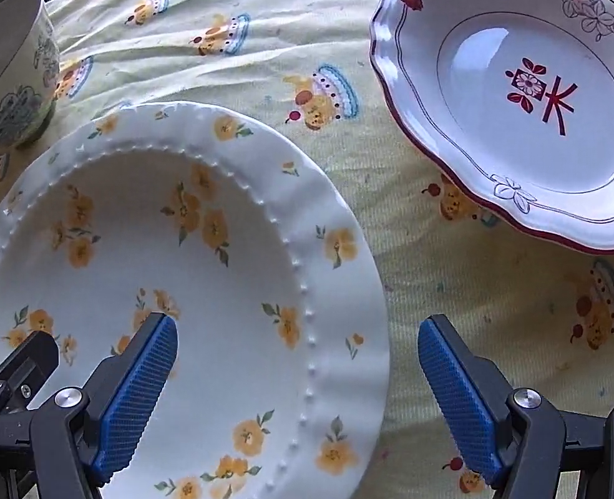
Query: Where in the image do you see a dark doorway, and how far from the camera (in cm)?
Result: Dark doorway not visible.
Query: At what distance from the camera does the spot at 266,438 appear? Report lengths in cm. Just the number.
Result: 12.0
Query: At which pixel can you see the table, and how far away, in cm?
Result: 581,385, 12.5 centimetres
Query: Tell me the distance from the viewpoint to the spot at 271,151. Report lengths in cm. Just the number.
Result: 13.5
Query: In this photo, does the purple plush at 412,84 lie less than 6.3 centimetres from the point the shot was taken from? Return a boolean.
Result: No purple plush visible.
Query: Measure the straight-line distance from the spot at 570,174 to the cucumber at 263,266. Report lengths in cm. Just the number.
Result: No cucumber in this image.
